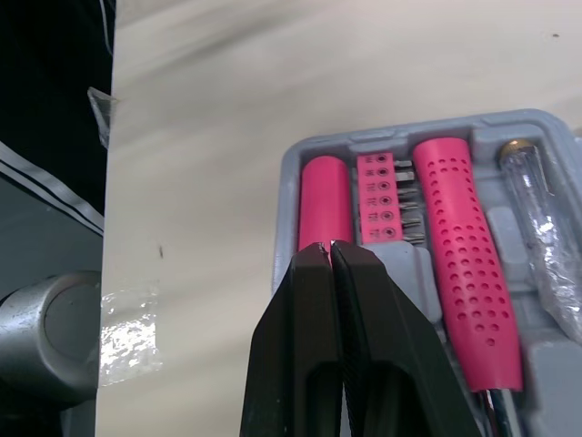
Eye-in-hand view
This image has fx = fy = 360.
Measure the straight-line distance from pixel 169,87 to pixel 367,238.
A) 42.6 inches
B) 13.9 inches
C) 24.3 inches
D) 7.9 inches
D
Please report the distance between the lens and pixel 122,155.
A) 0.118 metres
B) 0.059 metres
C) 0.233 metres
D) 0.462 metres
C
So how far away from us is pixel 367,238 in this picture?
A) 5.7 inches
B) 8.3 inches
A
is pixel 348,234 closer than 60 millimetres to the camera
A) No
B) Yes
A
